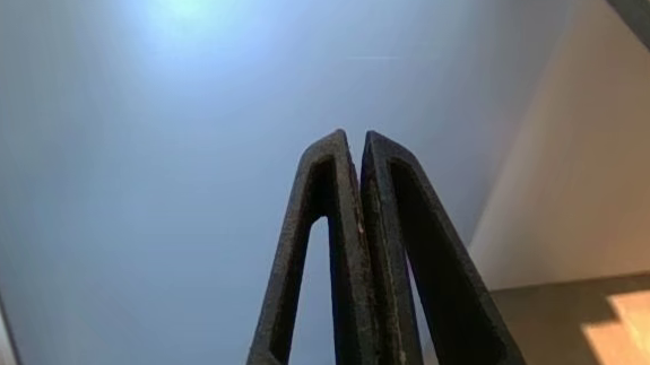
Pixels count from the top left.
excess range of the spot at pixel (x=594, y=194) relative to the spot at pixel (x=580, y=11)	14.8 inches
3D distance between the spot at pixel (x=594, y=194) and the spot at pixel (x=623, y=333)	15.5 inches
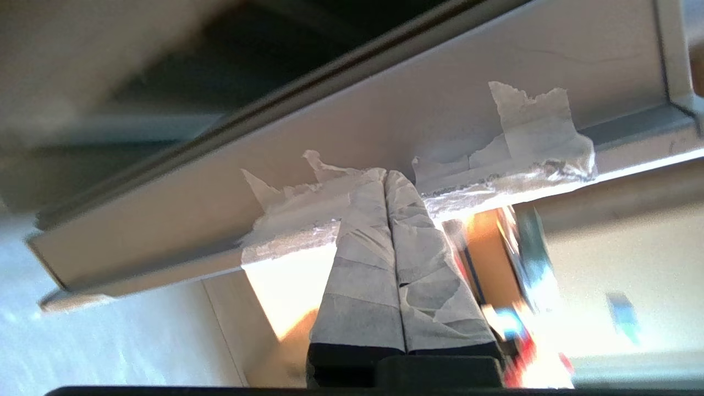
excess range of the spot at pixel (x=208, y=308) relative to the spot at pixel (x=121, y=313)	9.8 inches
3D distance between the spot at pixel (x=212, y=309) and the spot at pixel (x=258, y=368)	11.0 inches
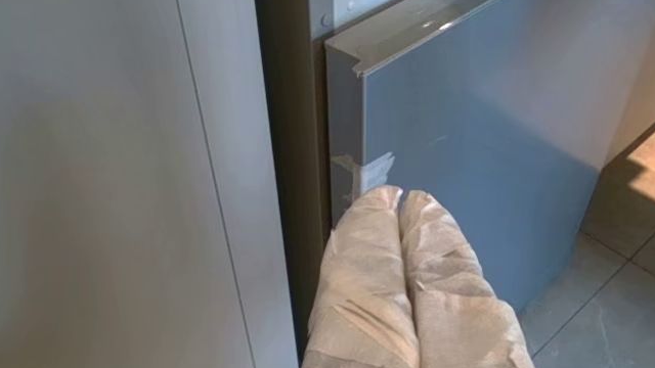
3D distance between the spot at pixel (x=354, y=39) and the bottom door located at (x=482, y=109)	8.1 inches
